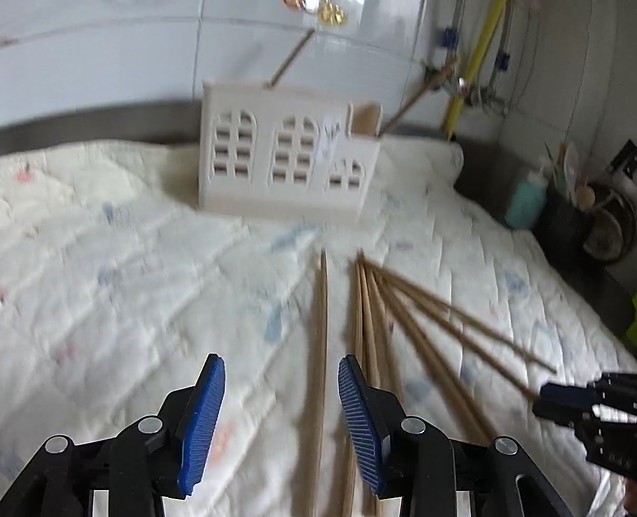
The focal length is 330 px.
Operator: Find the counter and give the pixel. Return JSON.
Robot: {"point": [67, 124]}
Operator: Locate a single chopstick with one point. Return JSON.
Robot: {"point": [319, 362]}
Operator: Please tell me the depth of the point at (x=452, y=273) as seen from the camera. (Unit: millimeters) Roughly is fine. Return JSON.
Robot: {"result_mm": 346}
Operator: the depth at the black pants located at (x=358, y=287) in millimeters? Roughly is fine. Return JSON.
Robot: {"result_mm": null}
